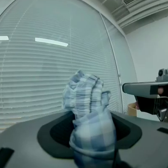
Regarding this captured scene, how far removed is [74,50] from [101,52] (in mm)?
283

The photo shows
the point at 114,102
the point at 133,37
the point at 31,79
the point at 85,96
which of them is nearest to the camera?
the point at 85,96

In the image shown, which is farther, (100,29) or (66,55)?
(100,29)

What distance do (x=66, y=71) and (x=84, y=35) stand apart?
350mm

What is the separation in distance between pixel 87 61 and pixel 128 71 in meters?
0.85

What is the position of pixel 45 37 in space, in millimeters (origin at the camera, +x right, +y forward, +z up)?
(-211, 271, 242)

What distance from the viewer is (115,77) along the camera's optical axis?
0.61 metres

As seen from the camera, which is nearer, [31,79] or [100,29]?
[31,79]

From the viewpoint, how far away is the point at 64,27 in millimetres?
339

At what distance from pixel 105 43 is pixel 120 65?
0.35 metres

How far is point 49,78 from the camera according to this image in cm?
27.8

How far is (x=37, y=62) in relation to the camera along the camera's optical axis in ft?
0.82

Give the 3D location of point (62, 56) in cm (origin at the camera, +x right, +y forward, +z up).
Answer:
(-12.0, 32.2, 14.9)

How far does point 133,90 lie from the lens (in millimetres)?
115

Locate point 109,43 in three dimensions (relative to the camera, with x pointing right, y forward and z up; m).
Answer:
(0.310, 0.663, 0.508)

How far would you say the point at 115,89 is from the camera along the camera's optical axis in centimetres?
59.2

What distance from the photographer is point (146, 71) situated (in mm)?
1075

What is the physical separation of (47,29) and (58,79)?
30.1 centimetres

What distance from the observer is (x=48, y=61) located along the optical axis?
0.28 metres

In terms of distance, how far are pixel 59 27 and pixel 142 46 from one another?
1880 mm

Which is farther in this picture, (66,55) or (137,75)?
(137,75)

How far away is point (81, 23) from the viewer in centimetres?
43.5

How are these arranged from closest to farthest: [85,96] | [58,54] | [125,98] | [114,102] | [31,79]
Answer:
[85,96] → [31,79] → [58,54] → [114,102] → [125,98]
